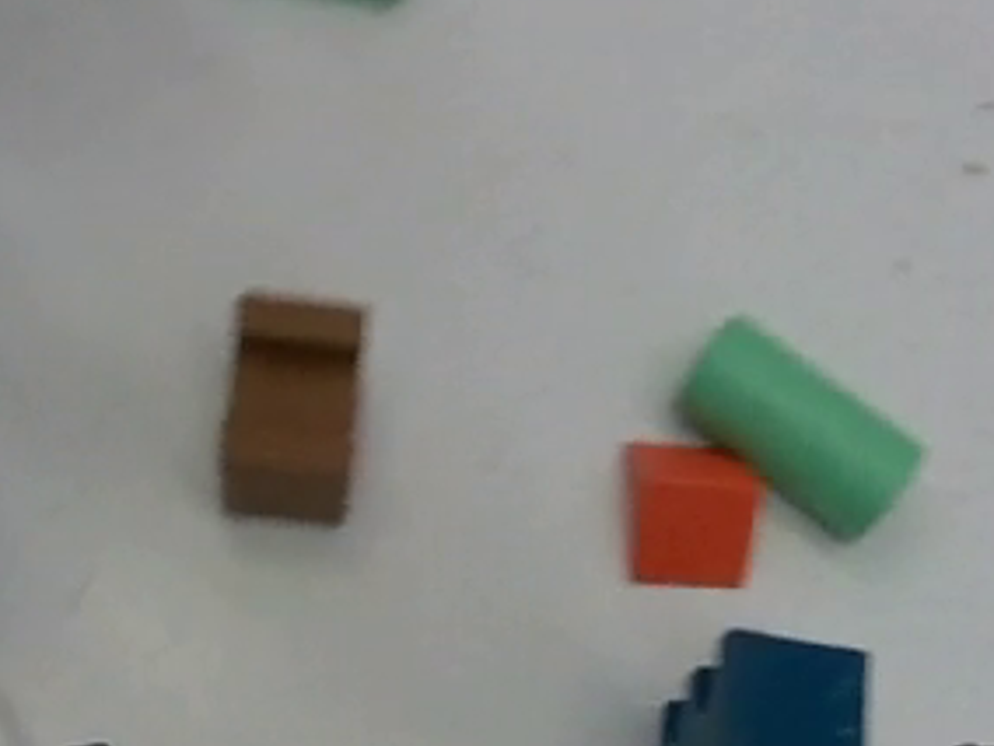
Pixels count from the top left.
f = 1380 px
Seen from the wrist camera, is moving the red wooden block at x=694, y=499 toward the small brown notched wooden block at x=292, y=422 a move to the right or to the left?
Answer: left
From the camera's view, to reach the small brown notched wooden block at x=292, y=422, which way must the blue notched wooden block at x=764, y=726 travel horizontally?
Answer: left
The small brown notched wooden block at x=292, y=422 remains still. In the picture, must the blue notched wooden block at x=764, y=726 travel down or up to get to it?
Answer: up
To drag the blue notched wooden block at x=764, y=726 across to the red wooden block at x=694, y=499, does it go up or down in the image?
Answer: up
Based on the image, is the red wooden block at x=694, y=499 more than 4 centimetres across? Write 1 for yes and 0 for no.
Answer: 0
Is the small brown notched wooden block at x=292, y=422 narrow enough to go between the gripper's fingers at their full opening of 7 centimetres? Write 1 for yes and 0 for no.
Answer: 1
